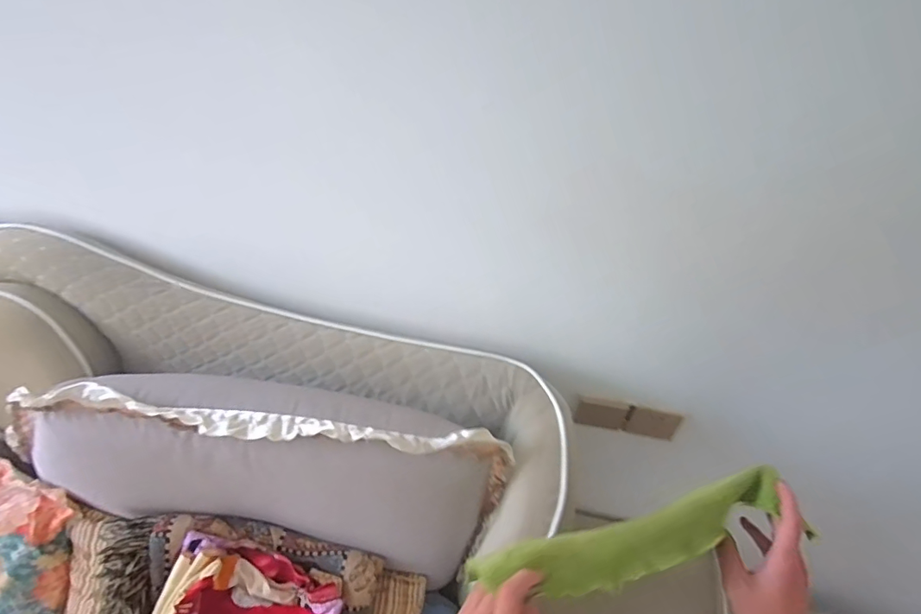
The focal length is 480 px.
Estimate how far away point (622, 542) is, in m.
0.432
